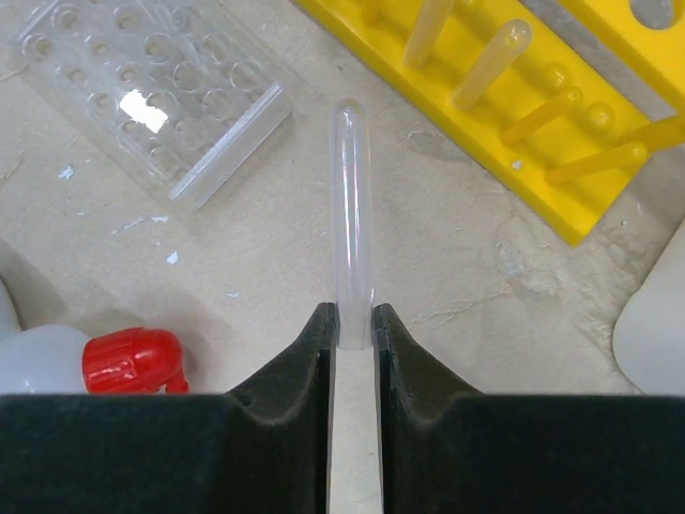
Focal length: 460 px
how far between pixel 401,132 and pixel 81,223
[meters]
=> About 0.178 meters
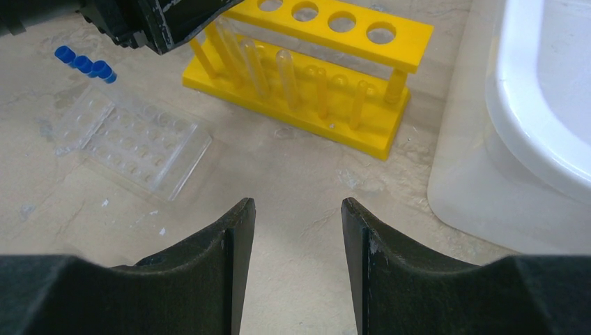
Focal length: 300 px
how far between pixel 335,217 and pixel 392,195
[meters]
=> About 0.056 meters
